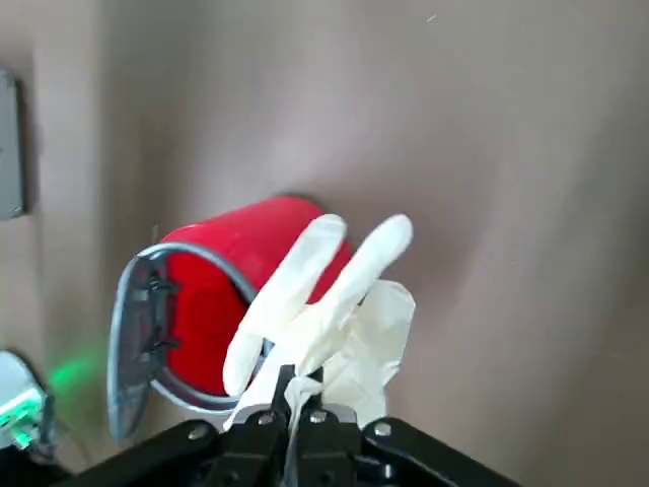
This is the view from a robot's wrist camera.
foreground pick, the spot at column 418, row 241 vs the spot at column 148, row 59 ... spot at column 418, row 241
foreground pick, the spot at column 526, row 221 vs the disposable glove located at column 313, row 325 ... disposable glove located at column 313, row 325
foreground pick, the dark hinge fitting located at column 161, row 317 vs the spot at column 344, row 417 ... spot at column 344, row 417
foreground pick, the spot at column 44, row 59 vs the spot at column 495, row 326 ... spot at column 495, row 326
the spot at column 227, row 459 depth value (cm) ... 8.4
